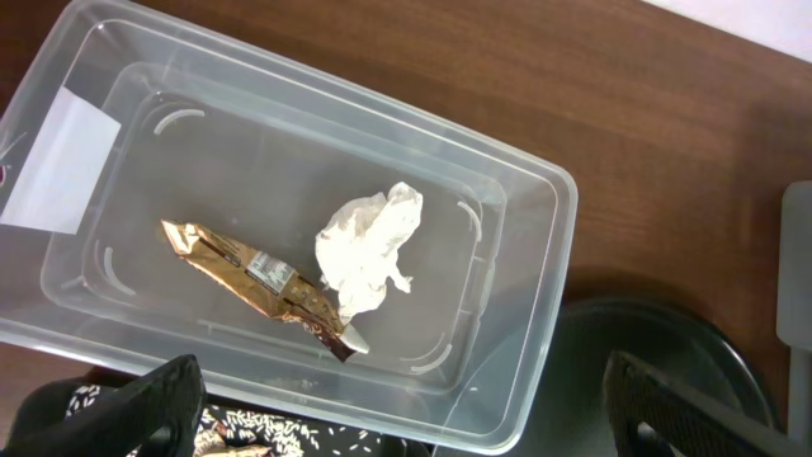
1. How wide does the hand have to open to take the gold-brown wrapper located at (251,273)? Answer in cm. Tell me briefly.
The real-world width of the gold-brown wrapper located at (251,273) is close to 4 cm.
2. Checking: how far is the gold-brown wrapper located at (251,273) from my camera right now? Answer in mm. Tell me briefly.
The gold-brown wrapper located at (251,273) appears at a camera distance of 296 mm.
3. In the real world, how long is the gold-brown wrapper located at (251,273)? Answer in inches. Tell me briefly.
The estimated length of the gold-brown wrapper located at (251,273) is 5 in.
